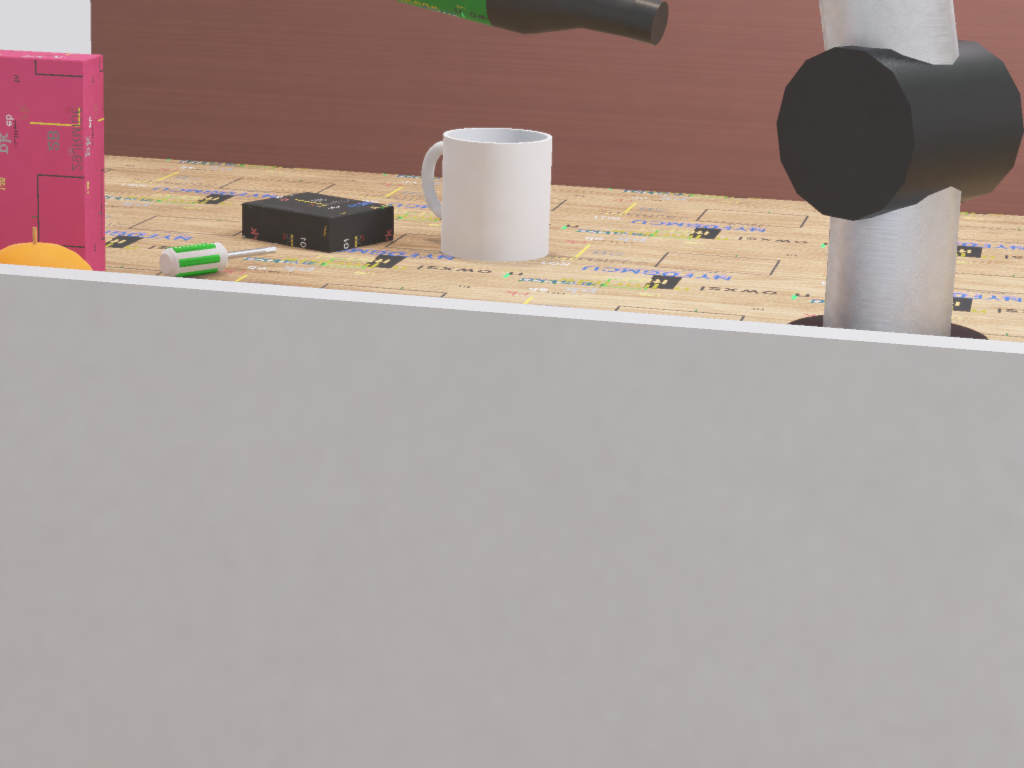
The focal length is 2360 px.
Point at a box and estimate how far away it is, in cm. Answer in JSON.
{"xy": [318, 222], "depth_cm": 182.5}
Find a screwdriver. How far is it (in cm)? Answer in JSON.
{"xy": [202, 258], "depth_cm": 171.4}
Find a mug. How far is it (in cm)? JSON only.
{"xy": [492, 193], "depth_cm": 179.9}
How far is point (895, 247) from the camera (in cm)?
138.9
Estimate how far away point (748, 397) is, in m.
0.945
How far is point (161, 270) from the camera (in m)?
1.712
